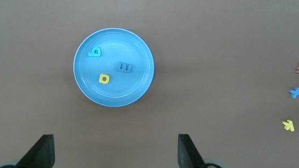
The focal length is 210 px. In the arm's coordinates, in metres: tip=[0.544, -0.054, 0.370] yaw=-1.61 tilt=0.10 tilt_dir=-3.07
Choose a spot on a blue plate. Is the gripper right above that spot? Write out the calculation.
Blue plate: at (123, 43)
Spot straight below the gripper: (124, 56)
Error right in the picture: about -0.001 m
Error up in the picture: about 0.032 m
Picture right, in the arm's axes = (cos(yaw), sin(yaw)) = (cos(-1.61), sin(-1.61)) = (-0.039, -0.999)
Picture up, in the arm's axes = (-sin(yaw), cos(yaw)) = (0.999, -0.039)
Move = error right * picture right + error up * picture up = -0.001 * (-0.039, -0.999) + 0.032 * (0.999, -0.039) = (0.032, 0.000) m
Goal = tip + move = (0.544, -0.054) + (0.032, 0.000) = (0.576, -0.054) m
Length of the move = sqrt(0.032^2 + 0.000^2) = 0.032 m
Lined up (within 0.02 m)? 0.032 >= 0.02, so no
